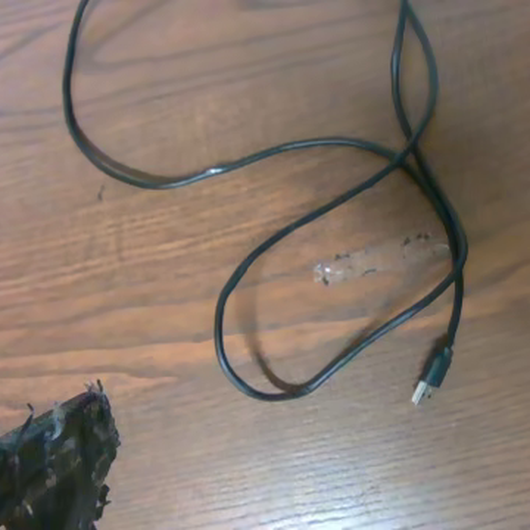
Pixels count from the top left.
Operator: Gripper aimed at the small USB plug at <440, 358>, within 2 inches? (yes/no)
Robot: no
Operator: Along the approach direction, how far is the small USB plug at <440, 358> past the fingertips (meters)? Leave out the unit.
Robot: 0.148
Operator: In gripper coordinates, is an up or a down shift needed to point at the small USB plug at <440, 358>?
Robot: down
